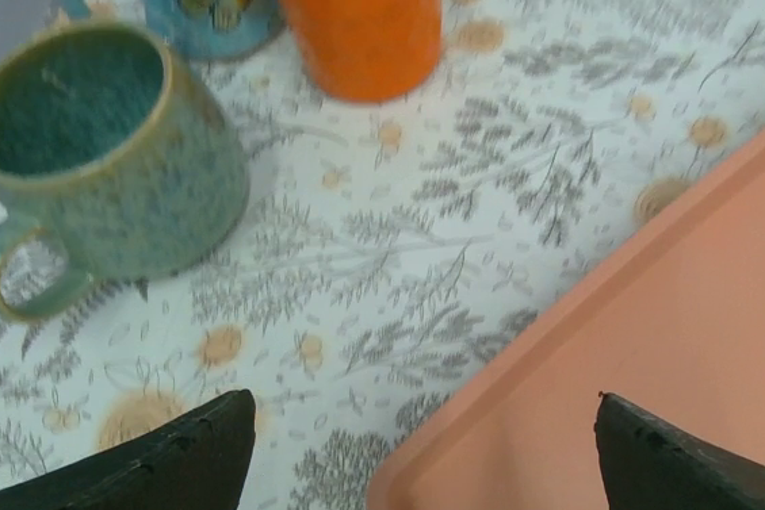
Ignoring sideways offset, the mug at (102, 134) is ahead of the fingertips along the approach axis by 199 millimetres.
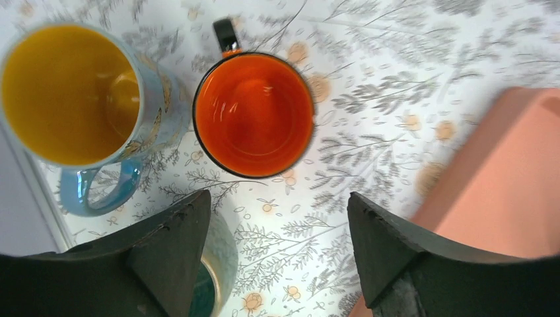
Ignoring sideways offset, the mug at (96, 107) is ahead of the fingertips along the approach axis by 108 millimetres.
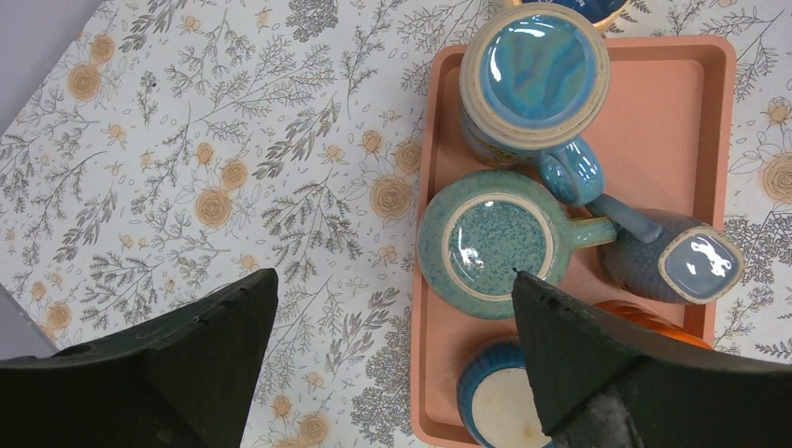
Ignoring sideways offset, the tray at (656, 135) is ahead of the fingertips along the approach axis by 182 millimetres.
